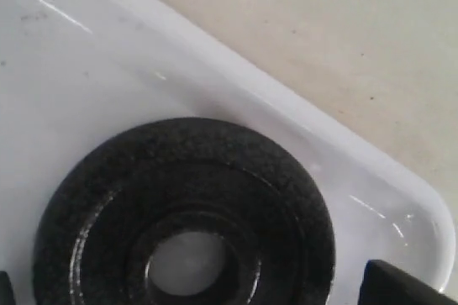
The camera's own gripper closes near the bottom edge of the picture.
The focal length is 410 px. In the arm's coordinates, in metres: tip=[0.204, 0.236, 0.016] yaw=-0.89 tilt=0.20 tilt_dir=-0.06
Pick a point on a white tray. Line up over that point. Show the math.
White tray: at (29, 81)
Going straight down, the gripper lands at: (186, 279)
Offset right in the picture ≈ -0.046 m
Offset up in the picture ≈ 0.061 m
Picture right, in the arm's axes = (cos(yaw), sin(yaw)) = (cos(-0.89), sin(-0.89)) = (0.629, -0.777)
Picture up, in the arm's axes = (-sin(yaw), cos(yaw)) = (0.777, 0.629)
Move = offset right · picture right + offset up · picture up = -0.046 · (0.629, -0.777) + 0.061 · (0.777, 0.629) = (0.018, 0.074) m
New position = tip + move = (0.204, 0.236) + (0.018, 0.074) = (0.222, 0.310) m
Length of the move = √(0.018² + 0.074²) = 0.076 m
Lined up to begin with (within 0.02 m)? 0.076 ≥ 0.02, so no
